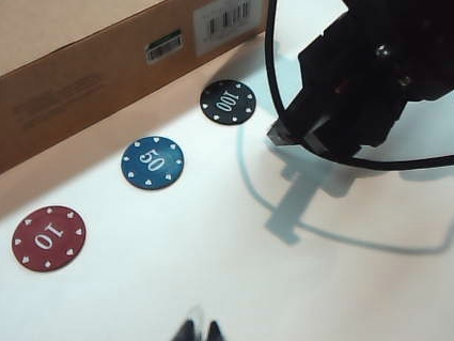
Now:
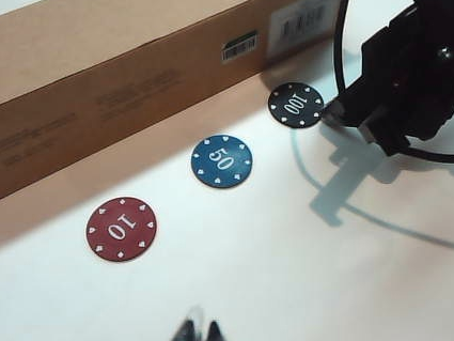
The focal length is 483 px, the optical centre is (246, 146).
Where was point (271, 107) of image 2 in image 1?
[203, 106]
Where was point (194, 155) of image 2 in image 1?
[124, 158]
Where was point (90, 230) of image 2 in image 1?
[15, 242]
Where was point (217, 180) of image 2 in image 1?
[148, 181]
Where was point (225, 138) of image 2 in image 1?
[156, 139]
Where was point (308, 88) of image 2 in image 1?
[239, 84]
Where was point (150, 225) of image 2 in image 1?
[78, 232]
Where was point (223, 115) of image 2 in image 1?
[154, 117]
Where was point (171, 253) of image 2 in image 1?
[101, 259]
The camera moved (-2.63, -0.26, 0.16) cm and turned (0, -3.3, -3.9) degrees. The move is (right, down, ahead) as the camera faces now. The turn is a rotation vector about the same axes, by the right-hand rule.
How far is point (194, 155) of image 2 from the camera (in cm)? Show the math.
Match in image 1: (124, 158)
Lens distortion: small
With the camera's turn undone = (124, 158) rotated by (0, 3.3, 3.9) degrees = (153, 151)
Parallax in x = 153 - 194 = -41 px
Pixels from centre = 153 - 246 = -93 px
Depth = (focal length * move right - pixels from centre * move ahead) / parallax = (483 * (-2.63) - (-93) * 0.16) / (-41) = (-1270.29 - (-14.88)) / (-41) = -1255.41 / (-41) = 30.6 cm
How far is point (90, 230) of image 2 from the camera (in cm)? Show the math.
Match in image 1: (15, 242)
Lens distortion: small
With the camera's turn undone = (15, 242) rotated by (0, 3.3, 3.9) degrees = (43, 225)
Parallax in x = 43 - 90 = -47 px
Pixels from centre = 43 - 246 = -203 px
Depth = (focal length * move right - pixels from centre * move ahead) / parallax = (483 * (-2.63) - (-203) * 0.16) / (-47) = (-1270.29 - (-32.48)) / (-47) = -1237.81 / (-47) = 26.3 cm
